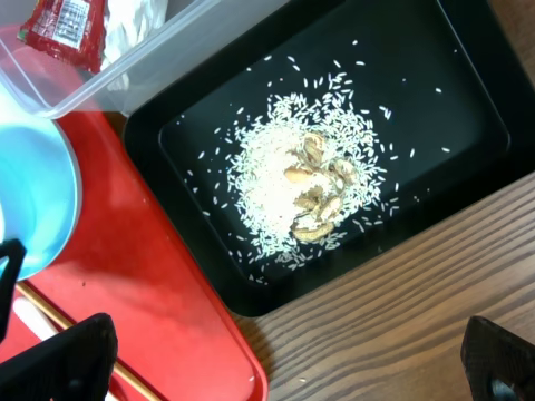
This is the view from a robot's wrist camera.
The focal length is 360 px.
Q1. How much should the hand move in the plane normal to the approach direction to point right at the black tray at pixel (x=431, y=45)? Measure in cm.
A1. right by 10.7, up by 6.5

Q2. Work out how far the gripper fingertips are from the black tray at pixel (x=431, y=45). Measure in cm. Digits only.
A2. 25.7

